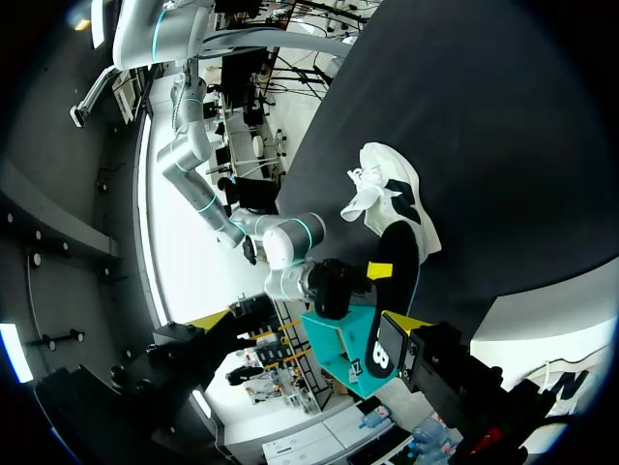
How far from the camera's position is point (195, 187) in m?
0.592

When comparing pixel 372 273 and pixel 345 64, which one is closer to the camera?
pixel 372 273

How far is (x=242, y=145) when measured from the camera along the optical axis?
12.349 ft

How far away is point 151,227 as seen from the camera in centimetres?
283.7

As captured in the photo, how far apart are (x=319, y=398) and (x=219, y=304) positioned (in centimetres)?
251.2

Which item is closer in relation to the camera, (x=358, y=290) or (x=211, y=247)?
(x=358, y=290)

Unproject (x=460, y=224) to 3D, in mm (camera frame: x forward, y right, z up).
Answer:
(303, 286, 25)

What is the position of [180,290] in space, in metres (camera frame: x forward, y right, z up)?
(2.800, -2.084, -0.858)

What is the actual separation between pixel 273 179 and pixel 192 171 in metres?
3.101

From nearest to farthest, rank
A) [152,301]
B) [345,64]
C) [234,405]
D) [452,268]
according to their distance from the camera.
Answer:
[452,268] < [345,64] < [152,301] < [234,405]

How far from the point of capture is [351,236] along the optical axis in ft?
2.135

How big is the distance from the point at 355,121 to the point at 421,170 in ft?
0.775

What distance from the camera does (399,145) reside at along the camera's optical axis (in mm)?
383

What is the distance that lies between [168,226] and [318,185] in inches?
130.23

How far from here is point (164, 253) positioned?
284.2 cm

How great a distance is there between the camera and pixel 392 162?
0.372 metres

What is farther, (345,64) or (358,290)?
(345,64)

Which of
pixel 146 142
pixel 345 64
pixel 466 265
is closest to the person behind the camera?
pixel 466 265

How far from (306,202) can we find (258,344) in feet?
8.515

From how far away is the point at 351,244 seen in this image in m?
0.662

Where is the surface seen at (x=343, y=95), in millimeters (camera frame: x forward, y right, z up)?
(473, 103, 404)

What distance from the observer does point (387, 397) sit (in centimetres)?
201.4

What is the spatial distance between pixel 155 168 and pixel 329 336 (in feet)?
13.933
